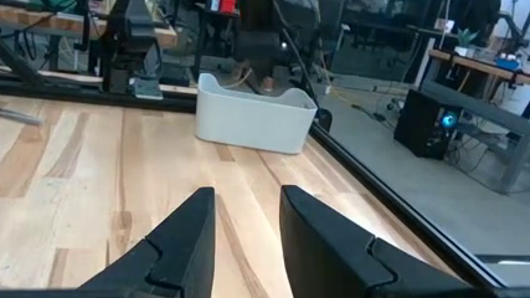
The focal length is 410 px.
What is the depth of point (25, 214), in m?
0.396
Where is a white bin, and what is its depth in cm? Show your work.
Location: (248, 119)
Edge pixels: (198, 105), (311, 124)
Size in the image = sqrt((311 - 198)**2 + (124 - 105)**2) = 115 px
Real size ~ 18.1 cm
Distance from the camera = focal length * real size / size in the image = 410 * 18.1 / 115 = 64.5 cm
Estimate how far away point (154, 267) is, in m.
0.064
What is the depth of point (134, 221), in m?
0.416
